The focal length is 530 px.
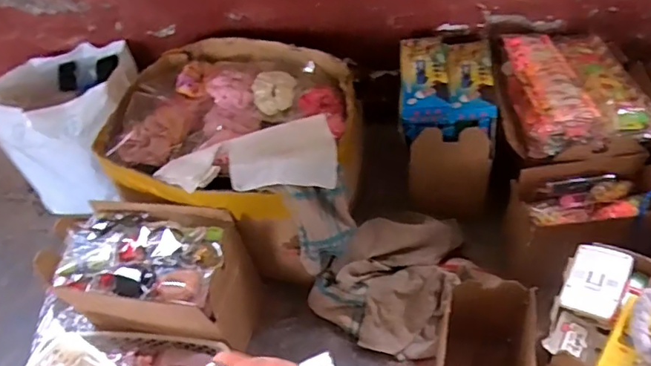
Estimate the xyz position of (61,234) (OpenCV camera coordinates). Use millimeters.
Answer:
(-374, 73, 744)

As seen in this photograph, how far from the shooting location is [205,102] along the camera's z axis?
0.88m

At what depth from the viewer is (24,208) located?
3.504 ft

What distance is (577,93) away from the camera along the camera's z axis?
0.79 meters

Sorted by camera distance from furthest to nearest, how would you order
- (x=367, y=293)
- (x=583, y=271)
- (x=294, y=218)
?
(x=367, y=293) > (x=294, y=218) > (x=583, y=271)

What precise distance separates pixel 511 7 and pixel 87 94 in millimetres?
754

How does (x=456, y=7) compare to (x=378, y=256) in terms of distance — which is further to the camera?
(x=456, y=7)

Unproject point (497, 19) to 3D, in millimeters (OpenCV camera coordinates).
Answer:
(306, -290, 937)

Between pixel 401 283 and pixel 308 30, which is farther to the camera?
pixel 308 30

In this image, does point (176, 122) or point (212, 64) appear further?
point (212, 64)

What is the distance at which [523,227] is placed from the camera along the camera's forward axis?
2.481ft

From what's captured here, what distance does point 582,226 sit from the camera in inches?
29.08

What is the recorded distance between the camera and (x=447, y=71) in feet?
2.76

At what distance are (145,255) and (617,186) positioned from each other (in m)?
0.70

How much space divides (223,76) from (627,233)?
26.05 inches

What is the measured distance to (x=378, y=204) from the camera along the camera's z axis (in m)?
1.10

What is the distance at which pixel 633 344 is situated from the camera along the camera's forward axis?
53.5cm

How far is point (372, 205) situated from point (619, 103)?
495 mm

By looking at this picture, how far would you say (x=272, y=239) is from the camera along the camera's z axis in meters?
0.79

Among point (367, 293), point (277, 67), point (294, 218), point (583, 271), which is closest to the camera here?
point (583, 271)

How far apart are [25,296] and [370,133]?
2.315ft

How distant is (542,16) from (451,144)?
12.17 inches

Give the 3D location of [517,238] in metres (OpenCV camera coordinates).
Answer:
(0.280, 0.081, 0.772)
